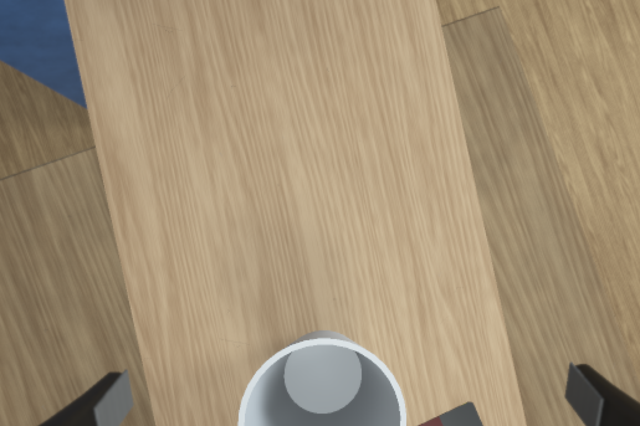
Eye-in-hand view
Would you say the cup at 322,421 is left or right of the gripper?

left

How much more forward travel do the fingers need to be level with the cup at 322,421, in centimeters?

15 cm

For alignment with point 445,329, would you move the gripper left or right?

right

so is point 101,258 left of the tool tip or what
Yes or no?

yes

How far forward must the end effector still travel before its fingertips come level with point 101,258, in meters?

0.19 m

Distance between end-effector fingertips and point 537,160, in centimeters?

26 cm

